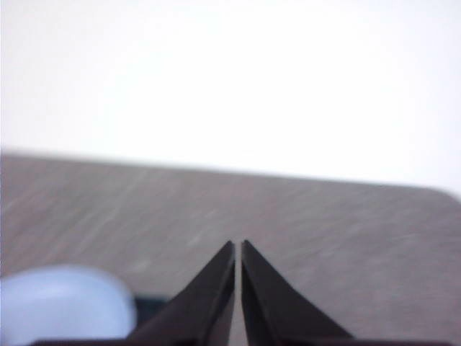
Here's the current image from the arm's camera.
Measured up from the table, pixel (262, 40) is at 27.8 centimetres.
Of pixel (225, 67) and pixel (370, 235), pixel (225, 67) is higher.
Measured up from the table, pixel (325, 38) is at 29.3 centimetres.
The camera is 31.2 centimetres above the table.
